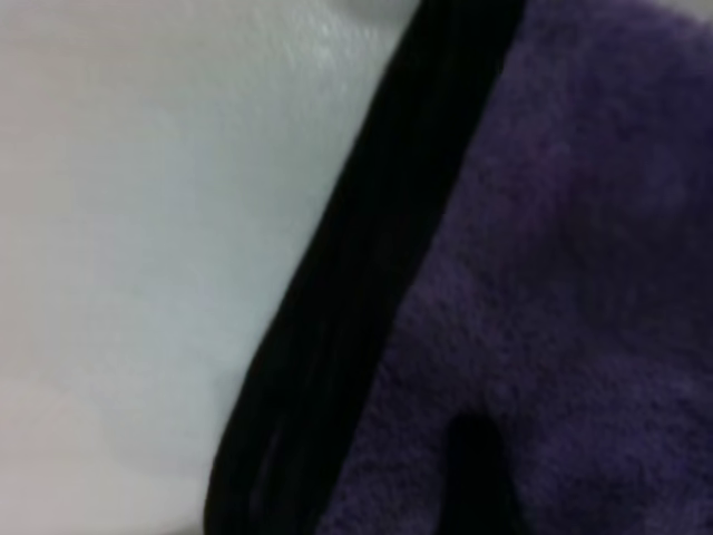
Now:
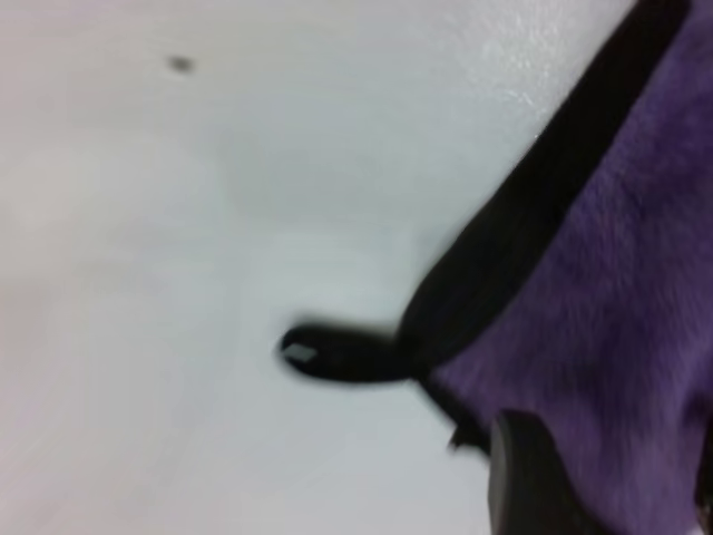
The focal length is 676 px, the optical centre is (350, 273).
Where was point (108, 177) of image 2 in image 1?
out of view
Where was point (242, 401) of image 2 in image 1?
out of view
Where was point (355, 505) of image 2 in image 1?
out of view
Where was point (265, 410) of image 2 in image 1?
out of view
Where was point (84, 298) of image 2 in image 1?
out of view
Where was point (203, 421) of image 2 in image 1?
out of view
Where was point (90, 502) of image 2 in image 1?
out of view
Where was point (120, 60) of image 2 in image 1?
out of view
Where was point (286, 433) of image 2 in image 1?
out of view
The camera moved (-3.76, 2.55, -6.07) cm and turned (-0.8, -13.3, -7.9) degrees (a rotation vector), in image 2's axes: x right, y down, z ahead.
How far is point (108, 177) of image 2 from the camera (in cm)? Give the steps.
Same point in image 1: out of view, so can't triangulate
Estimated depth ≈ 21.5 cm
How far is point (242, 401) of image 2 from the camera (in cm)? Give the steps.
Same point in image 1: out of view, so can't triangulate
Estimated depth ≈ 24.4 cm
